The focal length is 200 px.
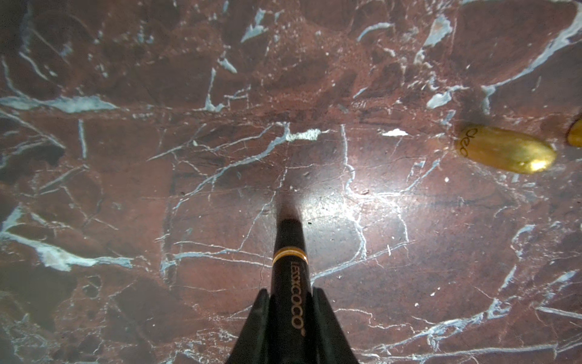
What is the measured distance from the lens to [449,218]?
0.462 ft

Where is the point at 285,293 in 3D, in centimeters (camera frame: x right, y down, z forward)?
(-0.2, 4.5, 8.7)

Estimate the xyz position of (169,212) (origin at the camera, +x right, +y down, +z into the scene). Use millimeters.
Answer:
(-82, 20, 138)

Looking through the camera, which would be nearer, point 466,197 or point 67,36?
point 67,36

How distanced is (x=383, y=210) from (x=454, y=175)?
0.158 ft

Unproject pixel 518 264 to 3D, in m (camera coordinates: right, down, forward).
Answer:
(0.174, 0.059, 0.155)

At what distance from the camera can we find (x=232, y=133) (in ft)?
0.394

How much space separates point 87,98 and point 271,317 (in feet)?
0.474

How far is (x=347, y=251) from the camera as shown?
150 millimetres

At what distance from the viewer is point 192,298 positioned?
0.539 ft

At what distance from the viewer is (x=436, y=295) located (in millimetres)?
165

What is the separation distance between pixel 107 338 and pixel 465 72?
32.5cm

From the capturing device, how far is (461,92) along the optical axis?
11.3 cm

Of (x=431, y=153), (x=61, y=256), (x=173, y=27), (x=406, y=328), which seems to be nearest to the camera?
(x=173, y=27)

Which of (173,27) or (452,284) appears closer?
(173,27)

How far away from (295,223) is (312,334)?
2.71 inches

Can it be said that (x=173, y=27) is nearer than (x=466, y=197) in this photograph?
Yes

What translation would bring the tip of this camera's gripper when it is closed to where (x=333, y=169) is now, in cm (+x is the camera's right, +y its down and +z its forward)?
(2.7, -5.8, 3.3)

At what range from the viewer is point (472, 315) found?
17.3 centimetres

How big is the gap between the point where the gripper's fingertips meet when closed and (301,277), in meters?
0.010

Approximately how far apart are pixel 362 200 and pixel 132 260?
0.562 feet

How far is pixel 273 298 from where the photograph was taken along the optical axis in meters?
0.087

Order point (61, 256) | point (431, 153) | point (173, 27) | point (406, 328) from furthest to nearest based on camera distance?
point (406, 328) > point (61, 256) > point (431, 153) > point (173, 27)

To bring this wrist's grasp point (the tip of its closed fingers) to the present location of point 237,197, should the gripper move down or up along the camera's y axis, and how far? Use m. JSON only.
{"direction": "up", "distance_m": 0.040}

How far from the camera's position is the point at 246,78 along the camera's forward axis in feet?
0.362

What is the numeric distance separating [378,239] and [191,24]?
0.166 metres

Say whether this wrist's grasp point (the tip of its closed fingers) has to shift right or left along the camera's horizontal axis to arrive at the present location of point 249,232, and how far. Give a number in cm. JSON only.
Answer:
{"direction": "left", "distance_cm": 2.9}
